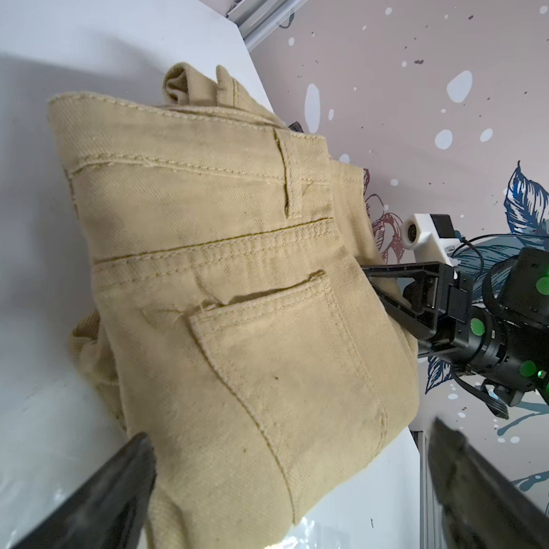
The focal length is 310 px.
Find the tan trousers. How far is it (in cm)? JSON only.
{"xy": [235, 304], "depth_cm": 15.0}
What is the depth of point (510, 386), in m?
0.285
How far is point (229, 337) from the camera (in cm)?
14.0
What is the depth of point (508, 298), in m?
0.294
